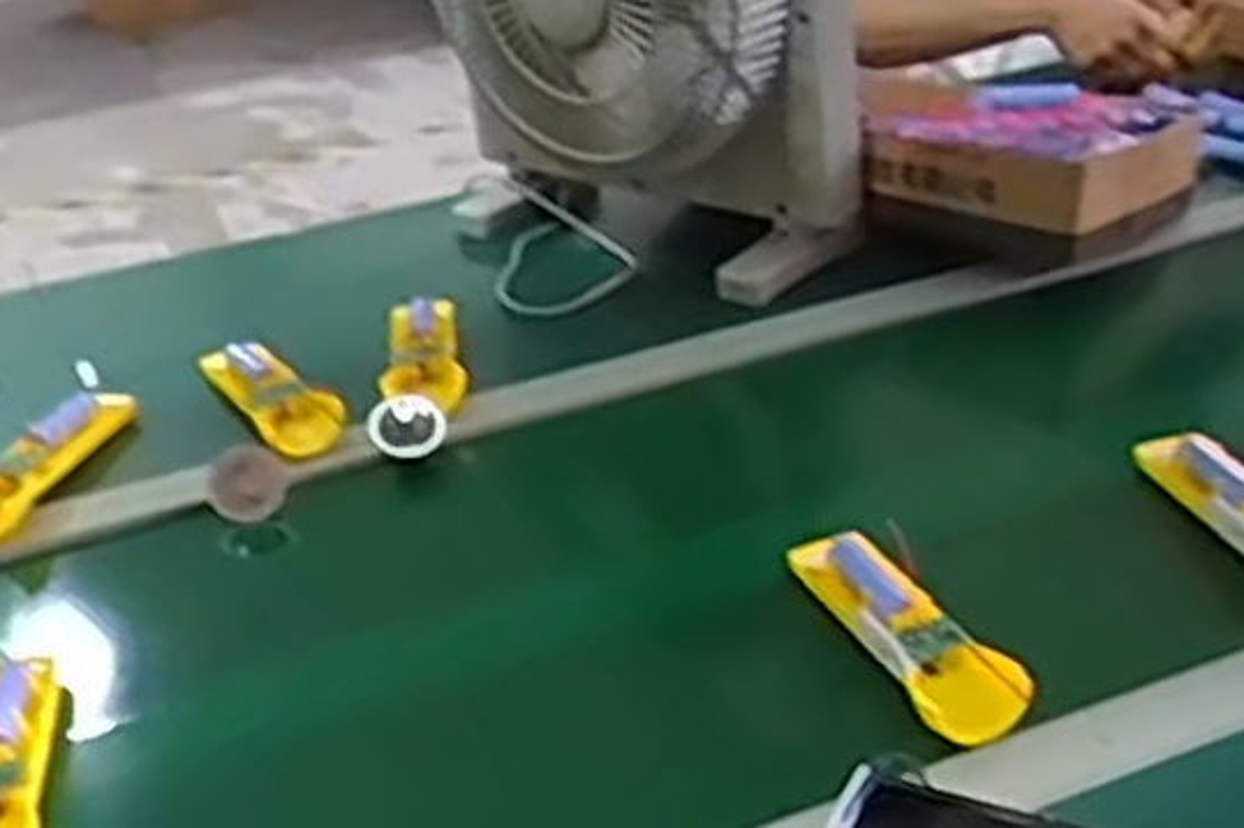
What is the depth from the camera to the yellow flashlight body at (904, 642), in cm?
79.0
